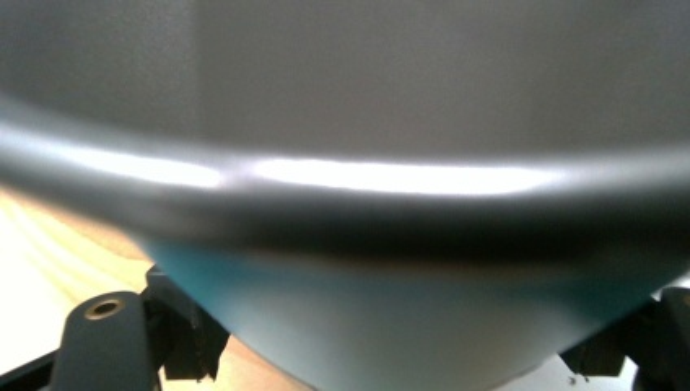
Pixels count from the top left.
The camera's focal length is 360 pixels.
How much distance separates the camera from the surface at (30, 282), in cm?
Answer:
20.3 cm.
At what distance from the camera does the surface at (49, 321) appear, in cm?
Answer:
Roughly 18.8 cm.
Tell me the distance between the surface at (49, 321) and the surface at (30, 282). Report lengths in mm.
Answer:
About 33 mm.
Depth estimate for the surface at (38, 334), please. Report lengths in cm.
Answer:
Around 18.3 cm.
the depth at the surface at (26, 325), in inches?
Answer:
I'd say 7.4 in.
